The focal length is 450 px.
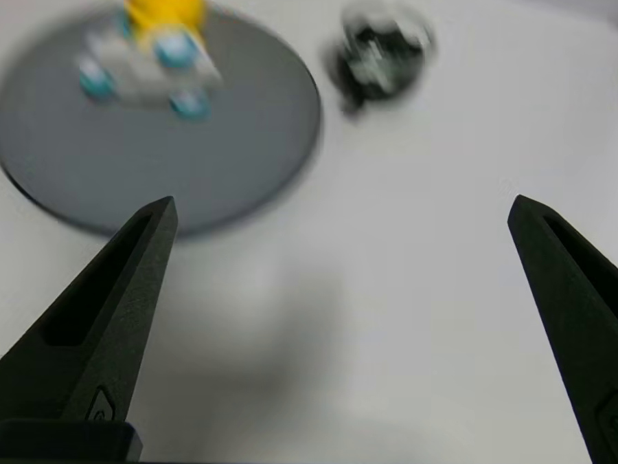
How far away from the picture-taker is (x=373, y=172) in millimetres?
340

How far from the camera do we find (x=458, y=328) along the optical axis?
28.2cm

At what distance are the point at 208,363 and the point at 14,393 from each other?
0.582 ft

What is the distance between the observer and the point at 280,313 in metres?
0.26

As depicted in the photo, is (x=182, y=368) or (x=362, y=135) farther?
(x=362, y=135)

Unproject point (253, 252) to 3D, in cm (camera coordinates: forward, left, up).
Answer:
(28.2, 3.5, -1.3)

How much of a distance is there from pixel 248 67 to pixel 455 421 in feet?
0.94

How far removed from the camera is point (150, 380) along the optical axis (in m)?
0.23

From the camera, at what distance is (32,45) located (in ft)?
1.05

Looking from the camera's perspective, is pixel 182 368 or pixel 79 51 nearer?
pixel 182 368

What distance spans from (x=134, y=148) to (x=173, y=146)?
0.082 ft

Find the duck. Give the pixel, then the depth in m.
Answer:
(169, 4), 0.326 m

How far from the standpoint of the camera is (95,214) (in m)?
0.26

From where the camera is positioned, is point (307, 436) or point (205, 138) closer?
point (307, 436)

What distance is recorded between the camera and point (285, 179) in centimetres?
30.1

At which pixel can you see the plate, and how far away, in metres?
[134, 158], 0.293 metres

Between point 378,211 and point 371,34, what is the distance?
15.3 centimetres

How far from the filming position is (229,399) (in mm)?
232

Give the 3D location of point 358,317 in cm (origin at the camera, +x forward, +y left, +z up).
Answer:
(27.3, -3.0, -5.2)
